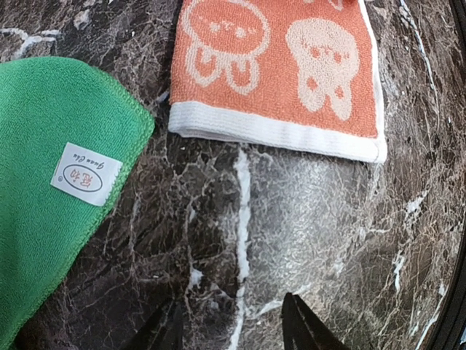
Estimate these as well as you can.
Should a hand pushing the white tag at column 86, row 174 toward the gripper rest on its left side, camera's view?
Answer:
yes
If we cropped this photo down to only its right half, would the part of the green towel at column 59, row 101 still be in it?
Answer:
no
